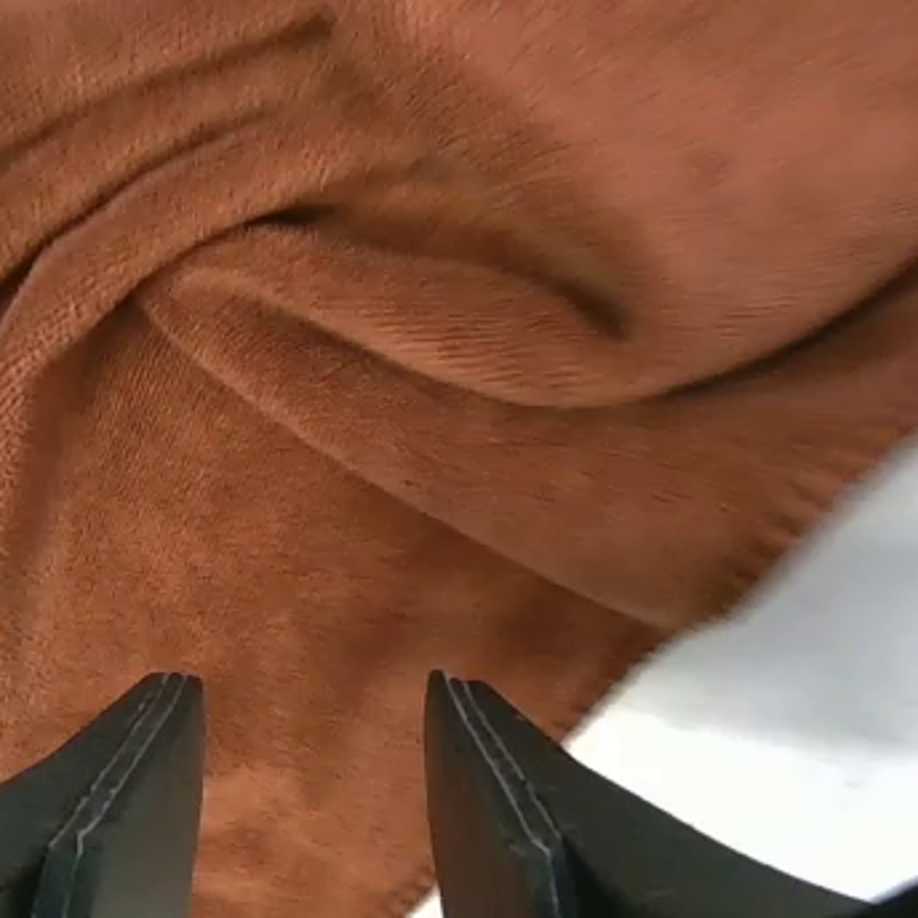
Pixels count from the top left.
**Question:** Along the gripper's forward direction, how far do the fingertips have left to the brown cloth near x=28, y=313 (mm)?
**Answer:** About 64 mm.

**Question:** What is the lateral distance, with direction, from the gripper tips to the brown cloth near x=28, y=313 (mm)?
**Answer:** Left 46 mm.

